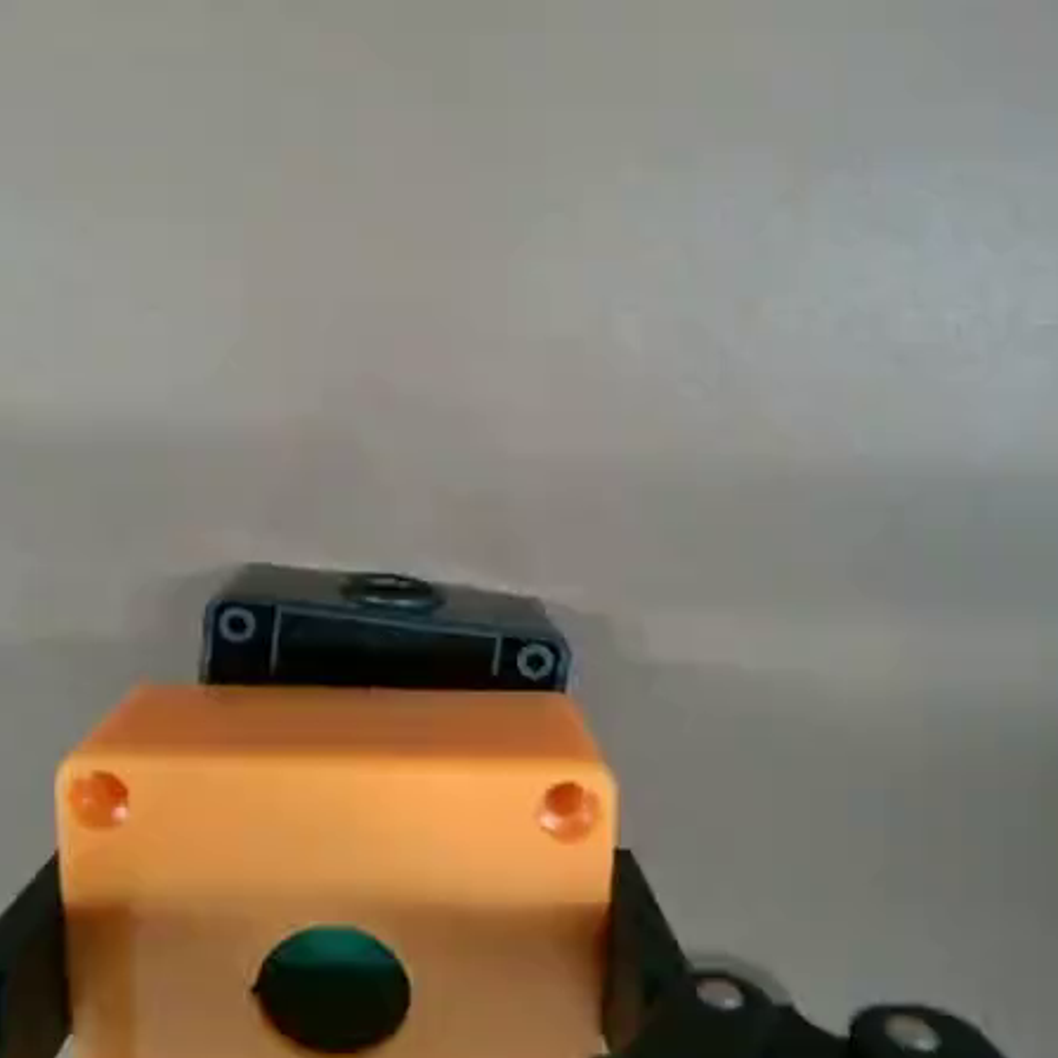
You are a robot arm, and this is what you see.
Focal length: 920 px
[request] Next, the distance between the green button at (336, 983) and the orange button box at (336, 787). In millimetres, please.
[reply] Estimated: 29 mm.
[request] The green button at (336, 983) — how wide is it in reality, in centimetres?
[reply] 2.0 cm
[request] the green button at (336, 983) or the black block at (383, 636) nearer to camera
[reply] The green button is nearer.
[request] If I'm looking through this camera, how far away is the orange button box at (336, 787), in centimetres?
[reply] 12.3 cm or so.
